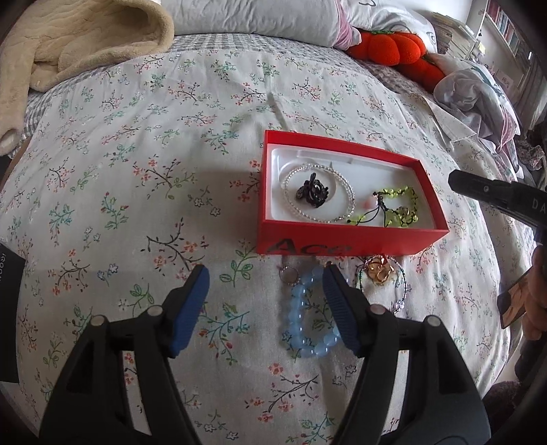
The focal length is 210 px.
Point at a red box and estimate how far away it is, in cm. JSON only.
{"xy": [278, 237], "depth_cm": 14.7}
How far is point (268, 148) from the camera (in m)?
0.181
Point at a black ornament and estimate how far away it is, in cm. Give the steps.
Pixel: (316, 193)
Opposite edges: (303, 184), (324, 203)
Size in the image = √((324 − 303)² + (203 − 184)²) = 28 px
Physical size ≈ 2.2 cm
Depth = focal length × physical size / size in the image = 210 × 2.2 / 28 = 16.5 cm
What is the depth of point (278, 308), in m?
0.159
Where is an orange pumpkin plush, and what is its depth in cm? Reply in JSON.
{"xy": [409, 62], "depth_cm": 48.1}
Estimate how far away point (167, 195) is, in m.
0.186
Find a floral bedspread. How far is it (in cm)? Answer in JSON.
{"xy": [133, 184], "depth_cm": 19.2}
